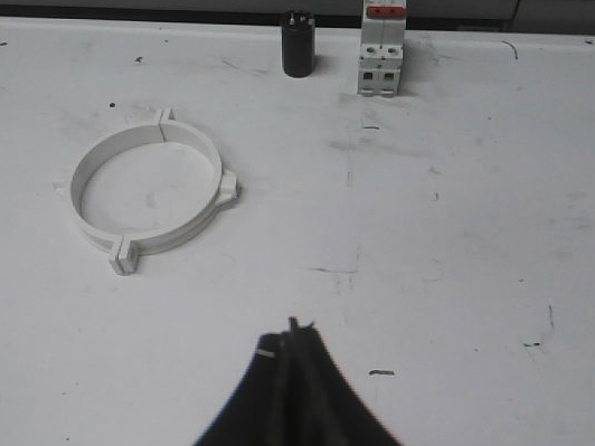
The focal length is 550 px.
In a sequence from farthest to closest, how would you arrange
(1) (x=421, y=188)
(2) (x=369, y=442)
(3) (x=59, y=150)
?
1. (3) (x=59, y=150)
2. (1) (x=421, y=188)
3. (2) (x=369, y=442)

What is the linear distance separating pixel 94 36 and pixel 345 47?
0.255 meters

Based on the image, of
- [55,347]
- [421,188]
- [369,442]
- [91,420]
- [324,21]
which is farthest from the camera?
[324,21]

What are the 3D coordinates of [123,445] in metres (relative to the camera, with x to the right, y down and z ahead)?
(-0.104, 0.133, 0.328)

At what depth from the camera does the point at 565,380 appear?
34.3 centimetres

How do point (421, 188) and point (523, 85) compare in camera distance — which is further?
point (523, 85)

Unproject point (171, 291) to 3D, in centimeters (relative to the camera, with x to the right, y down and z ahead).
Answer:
(-8.9, 4.8, 38.7)

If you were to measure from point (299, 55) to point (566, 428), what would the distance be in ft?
1.156

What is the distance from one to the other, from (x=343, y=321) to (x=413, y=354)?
1.92 inches

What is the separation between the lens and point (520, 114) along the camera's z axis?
476mm

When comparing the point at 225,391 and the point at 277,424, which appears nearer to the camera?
the point at 277,424

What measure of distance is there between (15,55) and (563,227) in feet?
1.714

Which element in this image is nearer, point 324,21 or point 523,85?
point 523,85

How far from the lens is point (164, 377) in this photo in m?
0.351

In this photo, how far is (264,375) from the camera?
0.093 m

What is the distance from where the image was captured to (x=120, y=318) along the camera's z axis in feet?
1.234

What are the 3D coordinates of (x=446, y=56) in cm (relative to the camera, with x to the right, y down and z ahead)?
(13.9, -15.6, 52.2)

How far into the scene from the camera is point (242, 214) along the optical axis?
42.4 cm

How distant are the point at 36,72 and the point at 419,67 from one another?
366 millimetres

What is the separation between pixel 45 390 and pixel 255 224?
181 mm

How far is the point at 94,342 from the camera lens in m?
0.366

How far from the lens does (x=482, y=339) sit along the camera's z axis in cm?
36.0

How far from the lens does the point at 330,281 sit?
388 mm
